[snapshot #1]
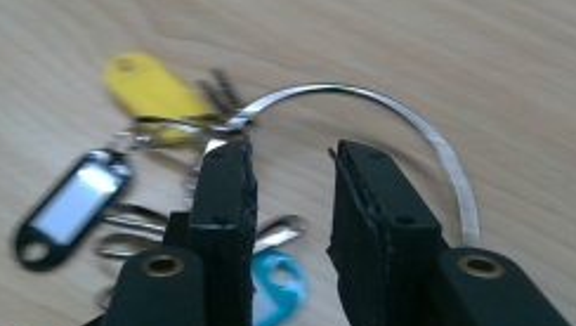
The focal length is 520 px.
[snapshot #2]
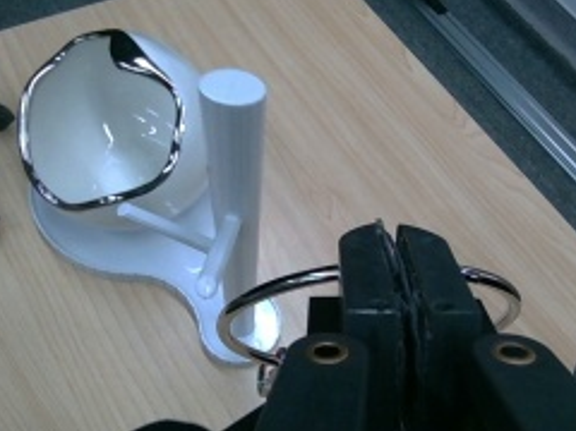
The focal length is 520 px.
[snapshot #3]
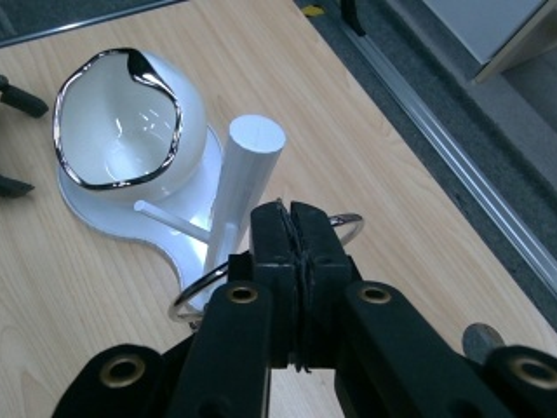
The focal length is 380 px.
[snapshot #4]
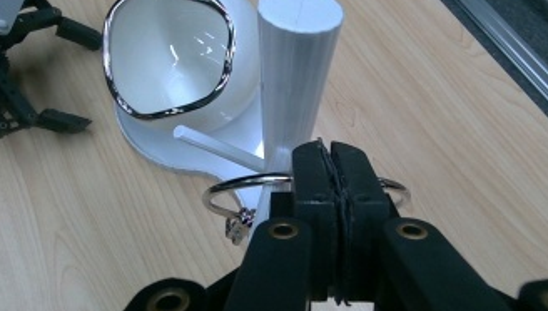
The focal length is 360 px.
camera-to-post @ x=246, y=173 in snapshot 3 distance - 138 mm
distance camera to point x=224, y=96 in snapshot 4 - 271 mm
